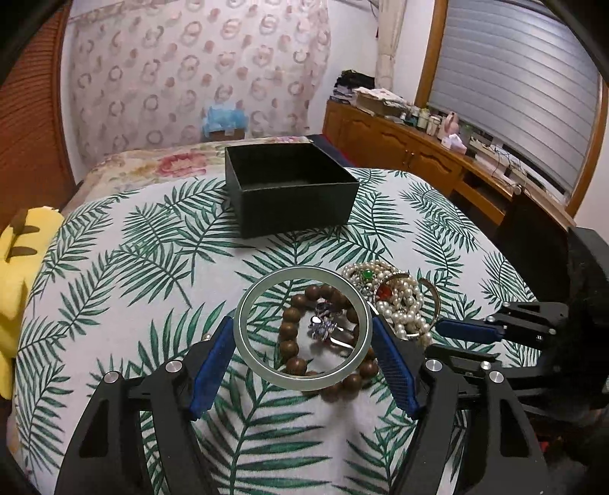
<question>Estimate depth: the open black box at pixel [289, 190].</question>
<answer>The distance between the camera and the open black box at pixel [289, 190] comes out to 211 mm.</answer>
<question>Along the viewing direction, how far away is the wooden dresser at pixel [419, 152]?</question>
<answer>The camera is separated from the wooden dresser at pixel [419, 152] by 1259 mm.</answer>
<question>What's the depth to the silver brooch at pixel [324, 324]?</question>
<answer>In camera coordinates, the silver brooch at pixel [324, 324] has a depth of 164 mm.</answer>
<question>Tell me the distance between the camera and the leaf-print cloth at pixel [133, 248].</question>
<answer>The photo places the leaf-print cloth at pixel [133, 248] at a depth of 202 mm.</answer>
